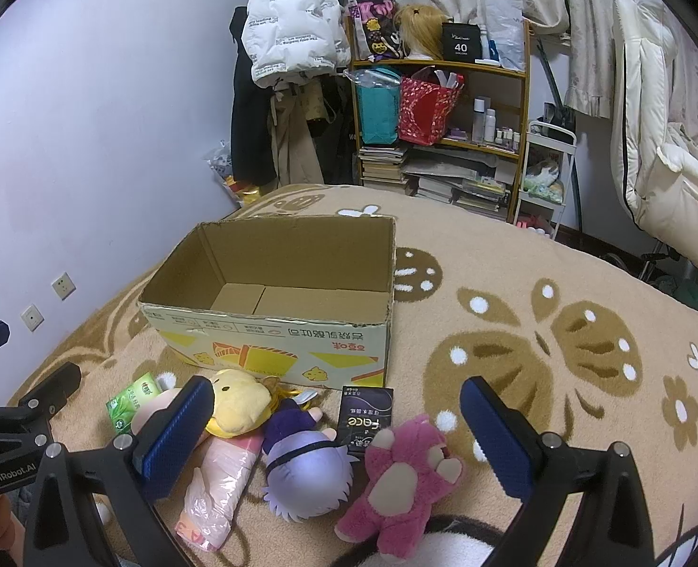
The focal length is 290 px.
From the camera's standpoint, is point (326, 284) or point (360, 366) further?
point (326, 284)

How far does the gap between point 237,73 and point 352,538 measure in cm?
138.9

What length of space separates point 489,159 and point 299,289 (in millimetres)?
1025

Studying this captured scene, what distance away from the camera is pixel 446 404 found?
257mm

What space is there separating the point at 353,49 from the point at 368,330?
117.2cm

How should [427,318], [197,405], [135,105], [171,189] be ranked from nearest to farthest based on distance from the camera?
[197,405] → [427,318] → [135,105] → [171,189]

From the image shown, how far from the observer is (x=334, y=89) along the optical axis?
1126 mm

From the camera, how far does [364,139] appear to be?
109.9 centimetres

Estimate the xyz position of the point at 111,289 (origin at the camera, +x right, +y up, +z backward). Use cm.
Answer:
(-102.9, -1.5, -96.6)

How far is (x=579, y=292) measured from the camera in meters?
0.346

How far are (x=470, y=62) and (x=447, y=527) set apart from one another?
1.203 meters

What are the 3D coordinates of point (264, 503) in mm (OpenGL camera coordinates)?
(-72, -191, -193)

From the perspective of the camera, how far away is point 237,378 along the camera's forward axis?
0.757 ft

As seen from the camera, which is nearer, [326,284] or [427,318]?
[427,318]

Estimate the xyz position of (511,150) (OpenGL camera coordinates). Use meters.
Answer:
(0.623, 0.511, -0.912)

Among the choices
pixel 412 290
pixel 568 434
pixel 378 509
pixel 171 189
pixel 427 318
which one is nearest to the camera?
pixel 378 509

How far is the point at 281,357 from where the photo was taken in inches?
9.81

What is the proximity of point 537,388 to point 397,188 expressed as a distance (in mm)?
1086

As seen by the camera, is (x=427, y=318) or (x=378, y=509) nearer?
(x=378, y=509)

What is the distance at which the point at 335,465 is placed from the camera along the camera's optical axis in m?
0.189

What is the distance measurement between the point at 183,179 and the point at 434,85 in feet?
3.623

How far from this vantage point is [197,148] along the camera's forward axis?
43.52 inches

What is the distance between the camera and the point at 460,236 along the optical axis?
18.53 inches
